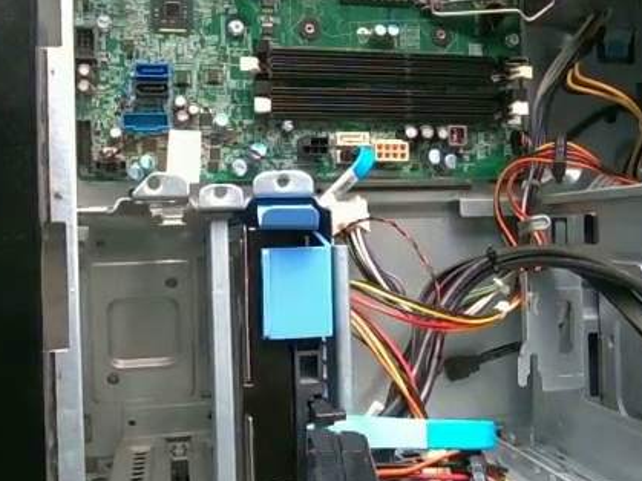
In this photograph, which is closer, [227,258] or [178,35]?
[227,258]

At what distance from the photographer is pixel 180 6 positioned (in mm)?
300

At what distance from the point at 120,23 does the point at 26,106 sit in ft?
0.568

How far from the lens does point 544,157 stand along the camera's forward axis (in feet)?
1.035

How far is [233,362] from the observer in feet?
0.577

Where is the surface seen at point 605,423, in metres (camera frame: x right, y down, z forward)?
(0.137, 0.088, 0.297)

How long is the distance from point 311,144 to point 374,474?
0.661 feet

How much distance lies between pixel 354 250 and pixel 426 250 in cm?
5.3

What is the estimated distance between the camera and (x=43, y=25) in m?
0.145

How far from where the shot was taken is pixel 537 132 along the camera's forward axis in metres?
0.338

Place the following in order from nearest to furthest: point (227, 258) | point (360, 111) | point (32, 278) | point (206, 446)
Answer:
point (32, 278), point (227, 258), point (206, 446), point (360, 111)

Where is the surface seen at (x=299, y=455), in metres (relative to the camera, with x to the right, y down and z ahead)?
(-0.006, 0.063, 0.179)

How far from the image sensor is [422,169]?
1.093 feet

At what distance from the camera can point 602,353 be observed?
36.1cm

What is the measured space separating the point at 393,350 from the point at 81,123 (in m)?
0.183

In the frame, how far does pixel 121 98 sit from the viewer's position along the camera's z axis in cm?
29.3

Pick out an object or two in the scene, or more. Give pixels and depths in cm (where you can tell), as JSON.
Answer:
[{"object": "flat blue cable", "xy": [420, 434]}, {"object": "disk", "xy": [298, 291], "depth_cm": 17.4}]

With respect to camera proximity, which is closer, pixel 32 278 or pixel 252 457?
pixel 32 278
